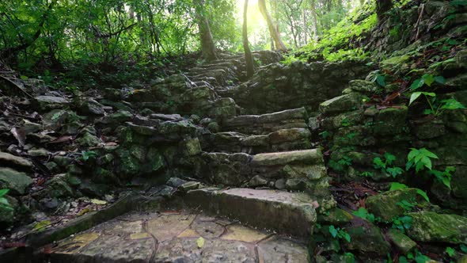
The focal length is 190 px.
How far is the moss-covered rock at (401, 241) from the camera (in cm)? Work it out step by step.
Opposite edges: (387, 230), (412, 249)
Actual span ≈ 30.3 cm
Span in the image = √((412 − 387)² + (249 − 230)²) = 31 px
Distance = focal length × actual span / span in the image = 190 × 30.3 / 31 = 185.7 cm
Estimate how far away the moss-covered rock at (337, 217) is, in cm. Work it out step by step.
Opposite edges: (318, 215), (352, 217)
Actual span ≈ 37.9 cm
Span in the image = √((352 − 318)² + (217 − 215)²) = 34 px
Distance = focal length × actual span / span in the image = 190 × 37.9 / 34 = 211.8 cm
